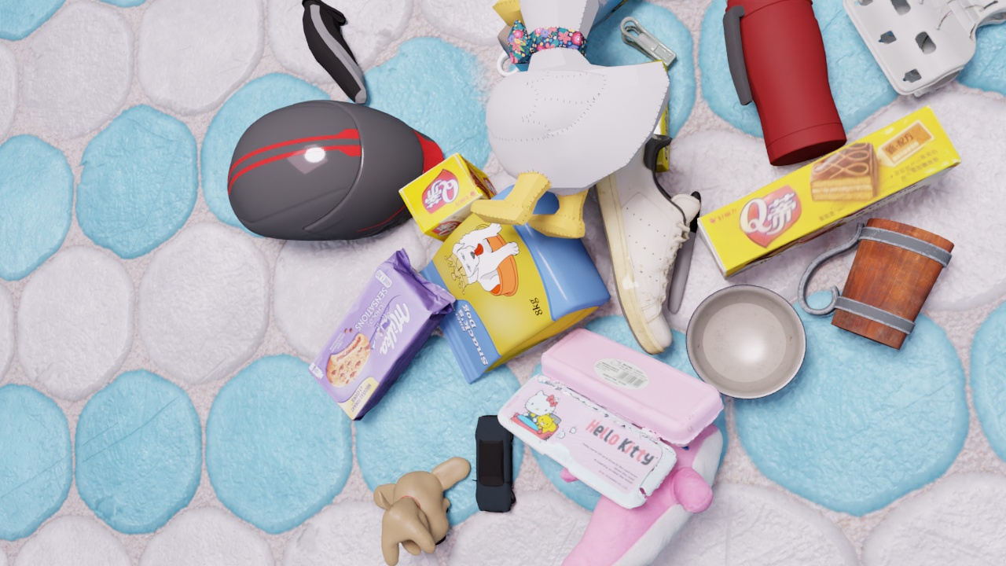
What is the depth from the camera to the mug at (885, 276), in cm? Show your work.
Opposite edges: (802, 274), (914, 327)
Physical size parallel to the image plane ~ 12.4 cm
Size in the image = sqrt((914 - 802)**2 + (327 - 274)**2) = 124 px
Focal length ~ 720 px
Depth = focal length * physical size / size in the image = 720 * 12.4 / 124 = 72.0 cm
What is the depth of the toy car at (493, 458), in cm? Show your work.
Opposite edges: (495, 415), (495, 512)
Physical size parallel to the image plane ~ 11.3 cm
Size in the image = 512 - 415 = 97 px
Depth = focal length * physical size / size in the image = 720 * 11.3 / 97 = 83.9 cm
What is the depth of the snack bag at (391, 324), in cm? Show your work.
Opposite edges: (423, 277), (330, 396)
Physical size parallel to the image plane ~ 18.2 cm
Size in the image = sqrt((423 - 330)**2 + (396 - 277)**2) = 151 px
Depth = focal length * physical size / size in the image = 720 * 18.2 / 151 = 86.8 cm
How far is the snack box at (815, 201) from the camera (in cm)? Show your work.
Opposite edges: (710, 250), (946, 135)
Physical size parallel to the image plane ~ 26.3 cm
Size in the image = sqrt((946 - 710)**2 + (250 - 135)**2) = 263 px
Depth = focal length * physical size / size in the image = 720 * 26.3 / 263 = 72.0 cm
